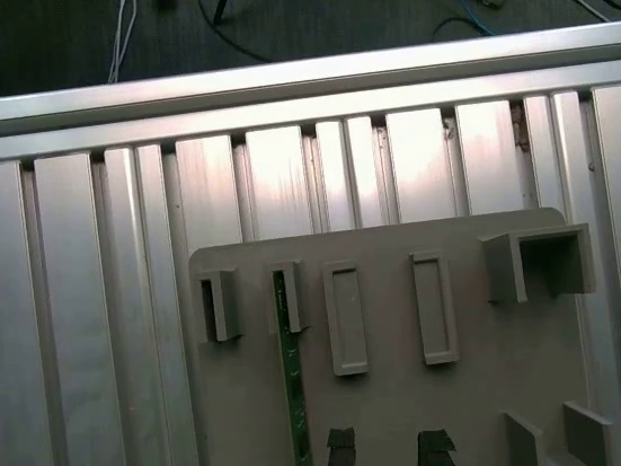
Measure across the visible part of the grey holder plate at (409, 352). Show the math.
True size ≈ 20.7 cm
Edge pixels: (204, 405), (582, 362)
Size in pixels = √((582 - 204)² + (405 - 362)²) = 380 px
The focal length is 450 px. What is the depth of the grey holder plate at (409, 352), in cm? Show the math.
Depth = focal length × true size / size in pixels = 450 × 20.7 / 380 = 24.5 cm
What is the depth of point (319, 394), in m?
0.240
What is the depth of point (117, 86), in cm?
24.9
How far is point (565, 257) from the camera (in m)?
0.220
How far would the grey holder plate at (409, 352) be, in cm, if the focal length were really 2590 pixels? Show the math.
Depth = focal length × true size / size in pixels = 2590 × 20.7 / 380 = 141.1 cm
